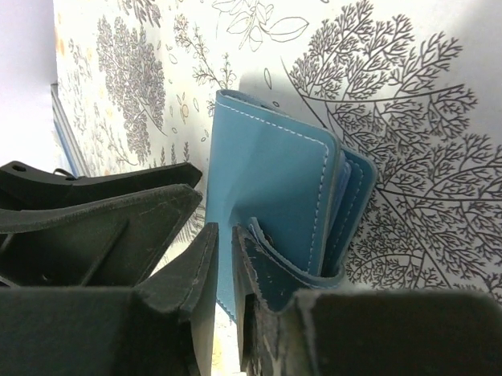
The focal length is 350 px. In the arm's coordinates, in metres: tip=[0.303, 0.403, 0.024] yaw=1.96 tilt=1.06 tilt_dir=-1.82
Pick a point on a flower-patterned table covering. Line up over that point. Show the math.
Flower-patterned table covering: at (422, 71)
Going straight down, the gripper lands at: (233, 227)
Gap right in the picture ~ 0.061 m
Gap up in the picture ~ 0.065 m
Picture right, in the arm's axes = (cos(yaw), sin(yaw)) = (cos(1.96), sin(1.96)) = (-0.379, 0.925)
Picture up, in the arm's axes = (-sin(yaw), cos(yaw)) = (-0.925, -0.379)
Move = gap right * picture right + gap up * picture up = 0.061 * (-0.379, 0.925) + 0.065 * (-0.925, -0.379) = (-0.083, 0.032) m
Target = tip + move = (0.303, 0.403) + (-0.083, 0.032) = (0.220, 0.435) m
Distance to move = sqrt((-0.083)**2 + 0.032**2) = 0.089 m
Lined up before moving (within 0.02 m)? 0.089 >= 0.02, so no
